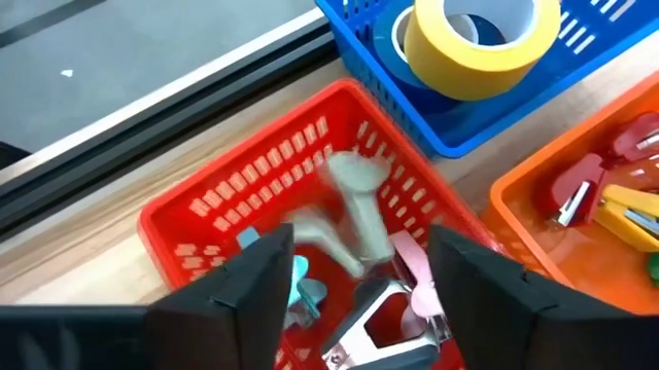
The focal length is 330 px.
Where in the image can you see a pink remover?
(423, 299)

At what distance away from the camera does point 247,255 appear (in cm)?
8.1

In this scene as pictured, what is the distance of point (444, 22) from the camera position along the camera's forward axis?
13.7 cm

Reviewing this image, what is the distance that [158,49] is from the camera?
49.00 inches

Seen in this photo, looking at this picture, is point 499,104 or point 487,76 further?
point 499,104

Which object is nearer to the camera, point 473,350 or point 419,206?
point 473,350

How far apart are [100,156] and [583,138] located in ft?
0.82

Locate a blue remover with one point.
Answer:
(300, 288)

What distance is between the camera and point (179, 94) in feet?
0.66

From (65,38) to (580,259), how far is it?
1714 millimetres

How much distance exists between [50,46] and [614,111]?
5.638 ft

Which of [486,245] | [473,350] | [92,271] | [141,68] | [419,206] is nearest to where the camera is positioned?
[473,350]

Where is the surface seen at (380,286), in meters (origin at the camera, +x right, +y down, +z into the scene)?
(0.022, 0.045, 0.154)

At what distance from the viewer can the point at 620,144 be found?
0.573ft

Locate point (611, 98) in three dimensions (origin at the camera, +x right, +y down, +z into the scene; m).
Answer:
(0.180, -0.058, 0.212)

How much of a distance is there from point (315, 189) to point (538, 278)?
137 mm

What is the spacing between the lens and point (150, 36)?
1.27m

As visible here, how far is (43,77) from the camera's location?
121.9cm

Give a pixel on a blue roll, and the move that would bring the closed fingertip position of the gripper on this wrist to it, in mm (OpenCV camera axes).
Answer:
[393, 40], offset (21, -93, 57)

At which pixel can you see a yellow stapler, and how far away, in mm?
(628, 210), 172 mm

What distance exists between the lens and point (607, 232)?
0.18 metres
